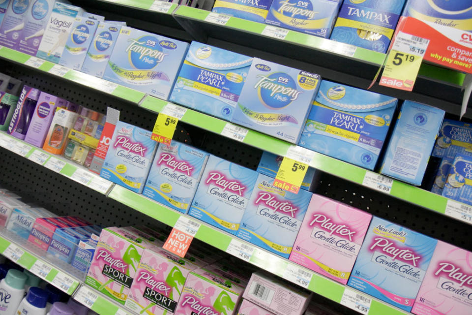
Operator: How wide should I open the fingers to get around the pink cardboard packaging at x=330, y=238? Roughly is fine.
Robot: approx. 11 cm
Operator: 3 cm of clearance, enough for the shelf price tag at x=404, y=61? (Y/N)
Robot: N
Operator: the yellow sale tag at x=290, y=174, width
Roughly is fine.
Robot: approx. 5 cm
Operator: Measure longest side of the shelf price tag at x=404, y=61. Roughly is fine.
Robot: approx. 9 cm
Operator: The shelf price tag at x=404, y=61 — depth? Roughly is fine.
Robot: approx. 62 cm
